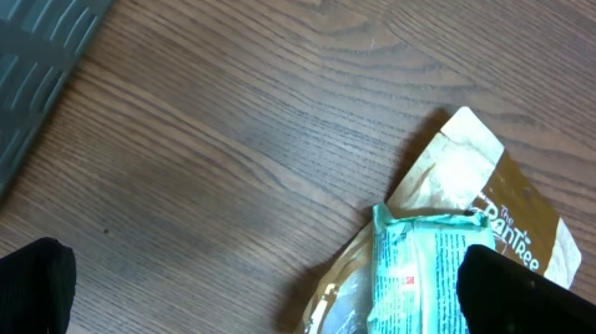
Does the teal packet lie on the left-hand or right-hand side of the gripper?
Options: left | right
=> right
how far in front of the tool tip is the teal packet, along the approach
Options: 12.0 cm | 6.3 cm
=> 12.0 cm
